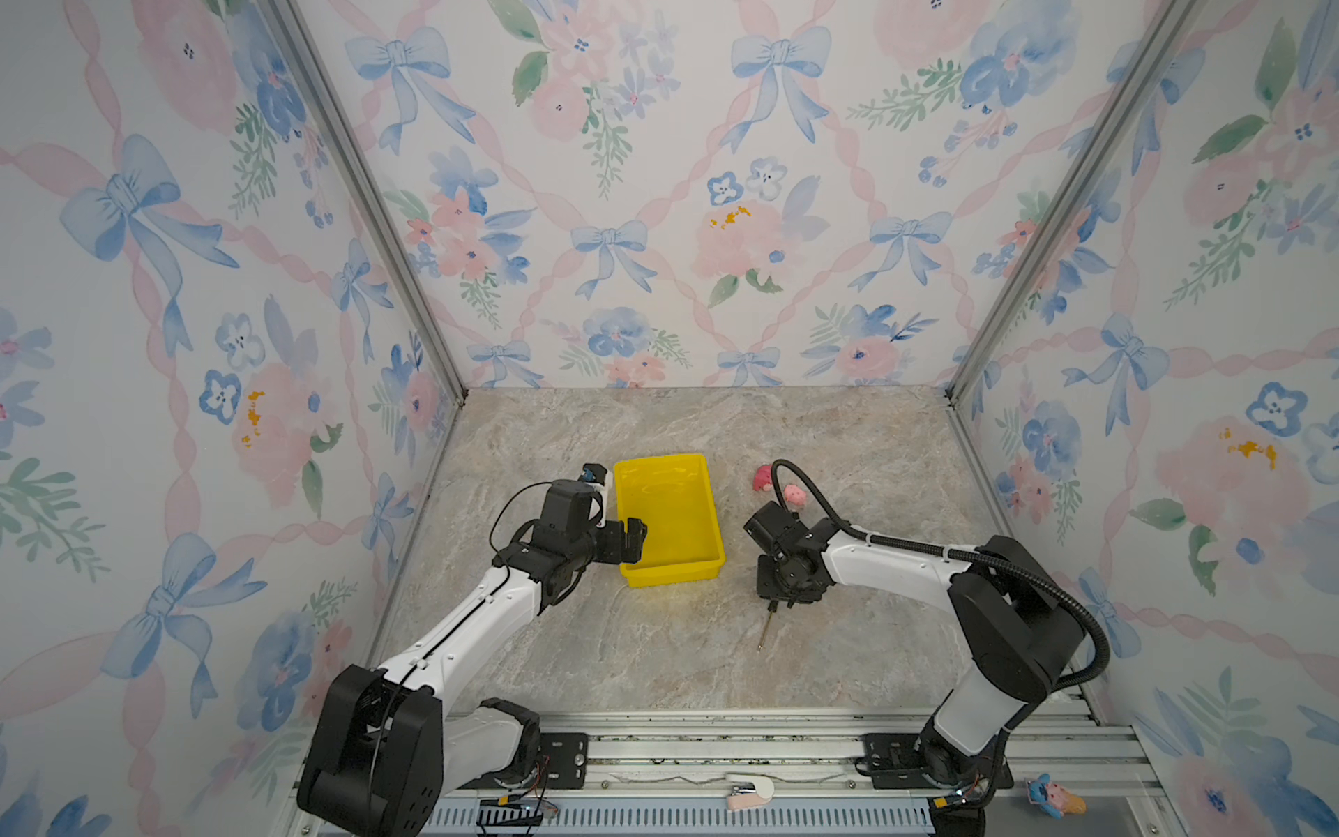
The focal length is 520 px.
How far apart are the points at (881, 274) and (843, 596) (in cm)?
62.3
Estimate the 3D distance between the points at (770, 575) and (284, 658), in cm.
70.2
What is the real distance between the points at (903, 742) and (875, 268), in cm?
82.4
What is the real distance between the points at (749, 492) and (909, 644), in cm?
38.6
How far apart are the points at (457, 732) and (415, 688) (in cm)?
15.6
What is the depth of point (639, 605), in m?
0.908
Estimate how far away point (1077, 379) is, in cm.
89.1
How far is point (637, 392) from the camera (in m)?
1.230
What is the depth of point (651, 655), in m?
0.854
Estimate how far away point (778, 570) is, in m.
0.788
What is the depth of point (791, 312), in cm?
110.0
